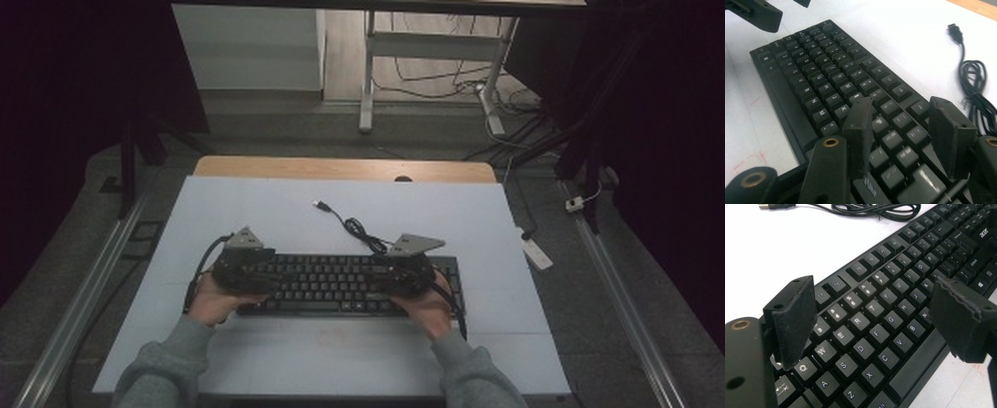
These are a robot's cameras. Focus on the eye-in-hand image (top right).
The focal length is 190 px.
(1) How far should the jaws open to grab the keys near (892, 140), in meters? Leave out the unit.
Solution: 0.014
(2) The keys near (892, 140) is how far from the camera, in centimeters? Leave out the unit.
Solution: 15.5
